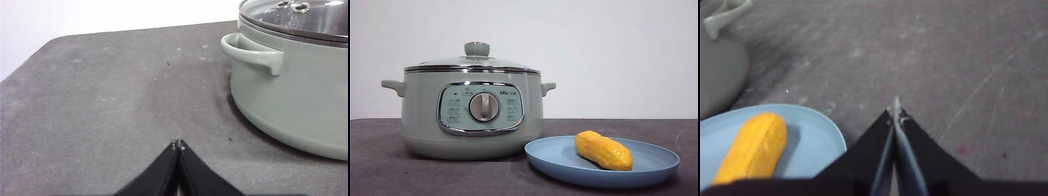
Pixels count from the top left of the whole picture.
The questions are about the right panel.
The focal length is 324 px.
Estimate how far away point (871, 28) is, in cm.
57.6
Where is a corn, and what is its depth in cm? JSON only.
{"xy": [752, 149], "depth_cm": 27.4}
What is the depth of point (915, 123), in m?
0.114
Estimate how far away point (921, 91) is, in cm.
39.2
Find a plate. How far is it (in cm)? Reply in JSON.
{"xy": [815, 130], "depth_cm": 33.2}
